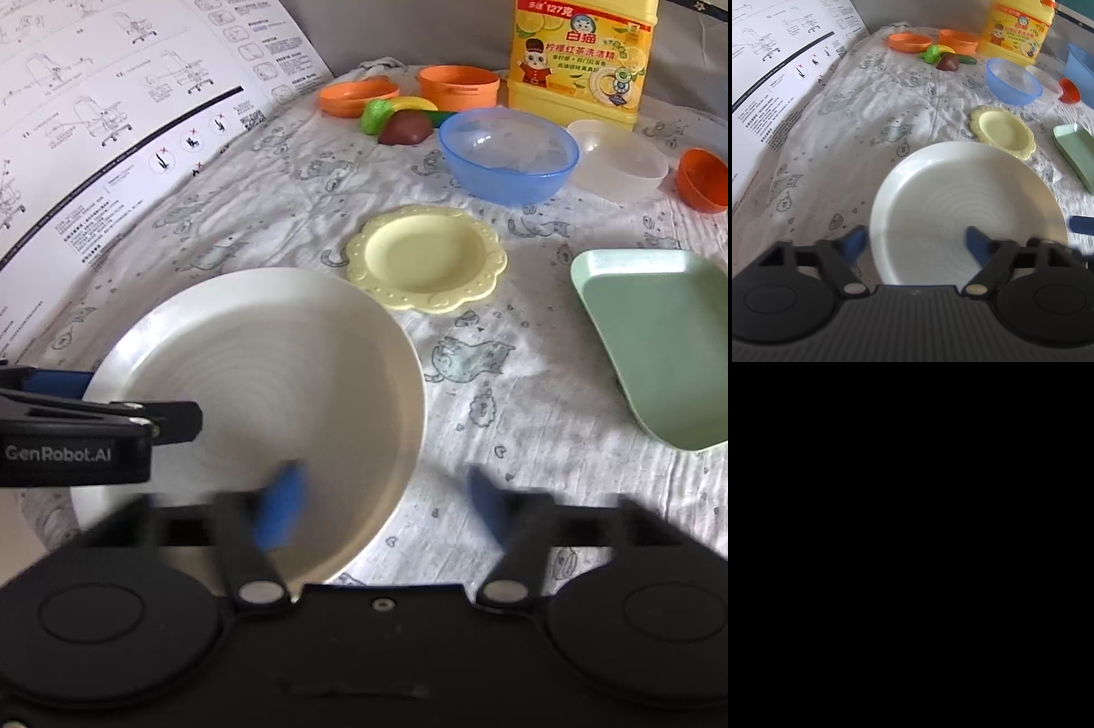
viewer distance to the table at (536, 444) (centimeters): 18
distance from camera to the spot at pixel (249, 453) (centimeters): 19
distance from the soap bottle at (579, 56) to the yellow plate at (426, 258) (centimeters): 30
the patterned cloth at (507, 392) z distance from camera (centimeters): 19
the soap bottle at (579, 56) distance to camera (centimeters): 29
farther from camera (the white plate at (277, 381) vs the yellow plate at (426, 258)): yellow plate
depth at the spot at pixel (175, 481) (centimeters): 18
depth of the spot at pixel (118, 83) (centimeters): 35
